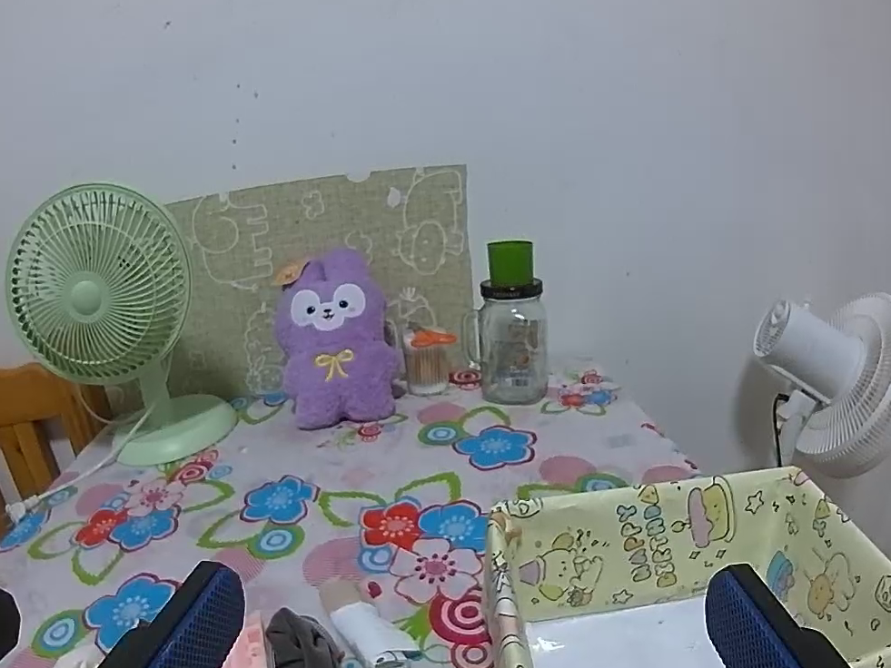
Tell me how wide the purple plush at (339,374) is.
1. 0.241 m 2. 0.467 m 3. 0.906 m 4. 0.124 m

4

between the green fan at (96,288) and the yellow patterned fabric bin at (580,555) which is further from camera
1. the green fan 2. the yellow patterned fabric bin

1

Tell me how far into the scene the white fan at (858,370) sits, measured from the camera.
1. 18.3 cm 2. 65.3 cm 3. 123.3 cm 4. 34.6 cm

2

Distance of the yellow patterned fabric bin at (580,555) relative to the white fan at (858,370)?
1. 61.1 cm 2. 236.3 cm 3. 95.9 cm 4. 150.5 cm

1

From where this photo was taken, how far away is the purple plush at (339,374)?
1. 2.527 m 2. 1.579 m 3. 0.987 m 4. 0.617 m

4

